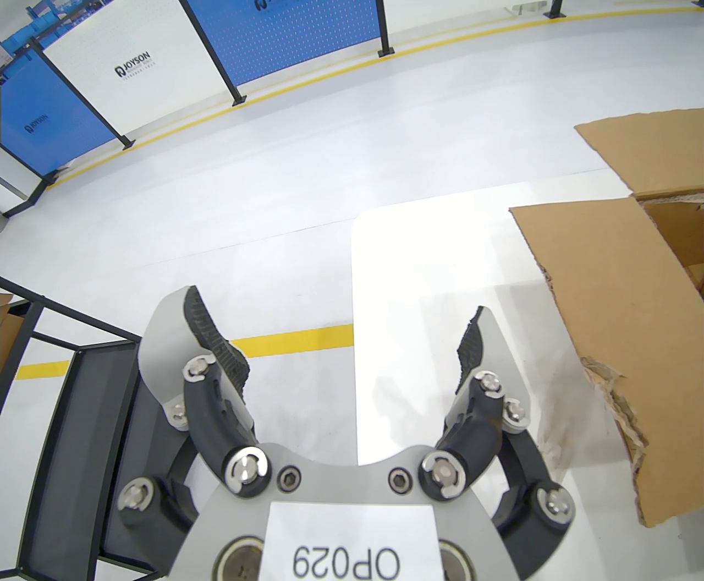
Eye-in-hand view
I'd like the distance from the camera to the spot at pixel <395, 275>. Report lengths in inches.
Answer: Roughly 16.4in from the viewpoint.
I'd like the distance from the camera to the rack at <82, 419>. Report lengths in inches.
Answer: Roughly 31.1in from the viewpoint.
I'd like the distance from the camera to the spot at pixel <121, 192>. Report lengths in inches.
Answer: Roughly 82.7in from the viewpoint.
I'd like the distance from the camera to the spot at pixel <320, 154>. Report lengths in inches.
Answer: Roughly 66.1in from the viewpoint.
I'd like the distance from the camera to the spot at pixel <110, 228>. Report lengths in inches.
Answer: Roughly 74.5in from the viewpoint.
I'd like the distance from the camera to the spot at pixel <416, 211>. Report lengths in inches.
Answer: Roughly 18.5in from the viewpoint.
